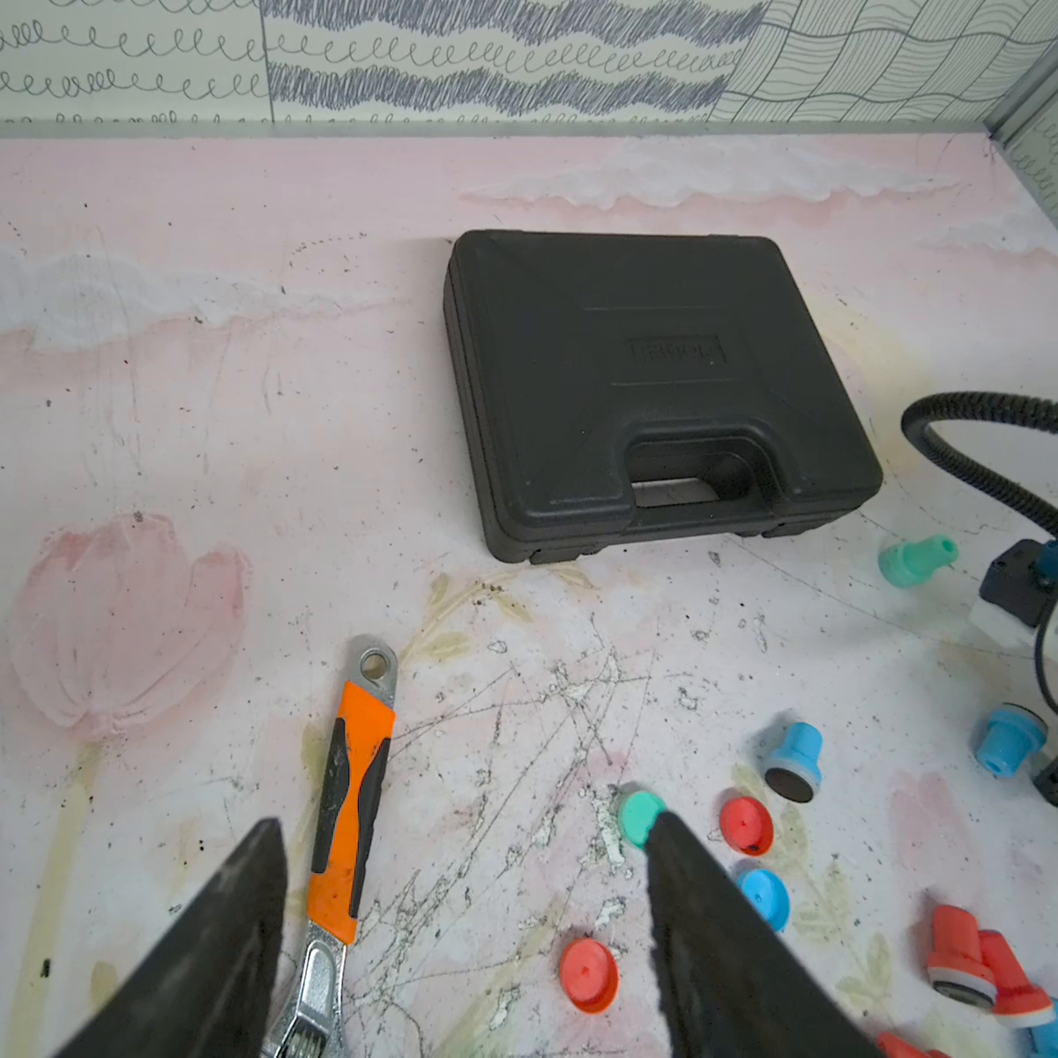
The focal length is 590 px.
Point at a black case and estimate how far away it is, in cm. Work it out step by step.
Position in the image: (641, 361)
Opposite edges: (645, 235), (679, 536)
Apparent size = √((679 − 645)² + (536 − 235)²) = 303 px
Physical size ≈ 18.4 cm
Depth = focal length × physical size ÷ apparent size = 590 × 18.4 ÷ 303 = 35.8 cm
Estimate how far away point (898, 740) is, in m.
0.350
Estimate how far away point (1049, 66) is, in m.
0.634
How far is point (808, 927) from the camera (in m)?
0.301
